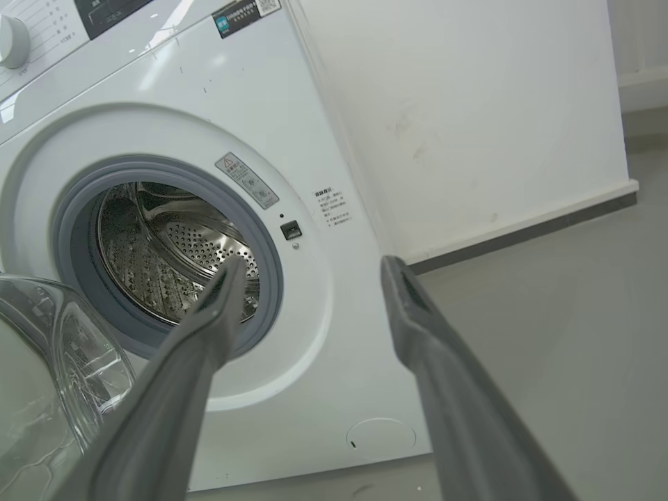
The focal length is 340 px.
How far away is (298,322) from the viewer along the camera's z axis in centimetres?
50.7

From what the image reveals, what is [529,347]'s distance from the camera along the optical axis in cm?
74.4

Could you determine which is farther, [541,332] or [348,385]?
[541,332]

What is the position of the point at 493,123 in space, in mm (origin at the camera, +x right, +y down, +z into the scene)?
(411, -331, 917)

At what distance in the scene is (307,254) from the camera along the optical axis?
0.454 m

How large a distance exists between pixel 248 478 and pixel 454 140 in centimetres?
93.5

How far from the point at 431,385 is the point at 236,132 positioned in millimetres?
359

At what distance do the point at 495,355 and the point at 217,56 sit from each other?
2.477ft

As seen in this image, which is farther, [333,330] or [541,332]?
[541,332]

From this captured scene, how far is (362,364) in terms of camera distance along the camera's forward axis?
515 millimetres

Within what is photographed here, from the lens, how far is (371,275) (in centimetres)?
44.5

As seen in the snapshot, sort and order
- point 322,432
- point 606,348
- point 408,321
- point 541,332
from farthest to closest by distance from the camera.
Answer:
point 541,332 → point 606,348 → point 322,432 → point 408,321

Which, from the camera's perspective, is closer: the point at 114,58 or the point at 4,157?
the point at 114,58

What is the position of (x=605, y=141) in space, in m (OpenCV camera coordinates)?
(0.709, -0.285, 0.932)

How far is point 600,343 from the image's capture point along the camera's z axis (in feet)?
2.264

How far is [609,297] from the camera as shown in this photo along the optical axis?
774 millimetres

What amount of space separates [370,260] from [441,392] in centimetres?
36.2

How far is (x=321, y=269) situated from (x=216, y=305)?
373 mm

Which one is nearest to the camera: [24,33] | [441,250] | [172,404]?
[172,404]

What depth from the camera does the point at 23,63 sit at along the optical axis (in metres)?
0.351

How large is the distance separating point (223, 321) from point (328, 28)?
0.932 metres

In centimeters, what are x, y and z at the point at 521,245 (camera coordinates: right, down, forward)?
(54.4, -1.4, 104.6)

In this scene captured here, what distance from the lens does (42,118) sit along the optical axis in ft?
1.232
